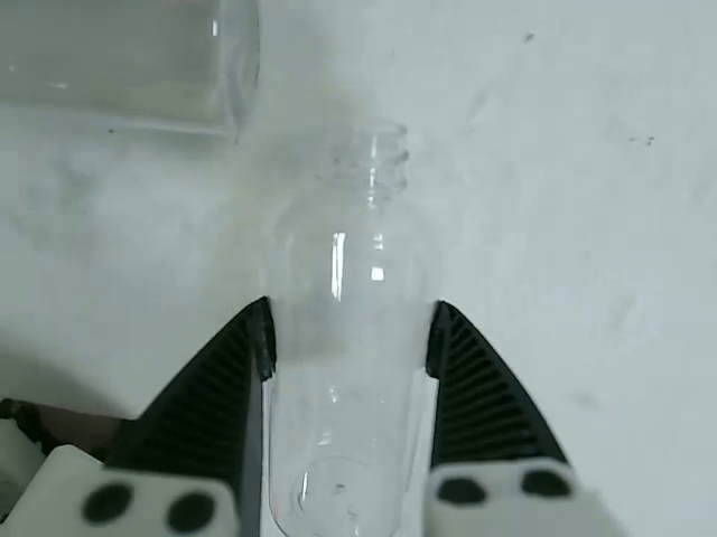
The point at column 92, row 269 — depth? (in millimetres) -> 178
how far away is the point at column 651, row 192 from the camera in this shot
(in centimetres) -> 15.7
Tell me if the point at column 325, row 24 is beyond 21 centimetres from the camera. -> no
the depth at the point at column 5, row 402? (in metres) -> 0.215
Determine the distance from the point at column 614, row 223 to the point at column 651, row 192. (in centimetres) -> 1.4
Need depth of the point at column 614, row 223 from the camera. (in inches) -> 6.4
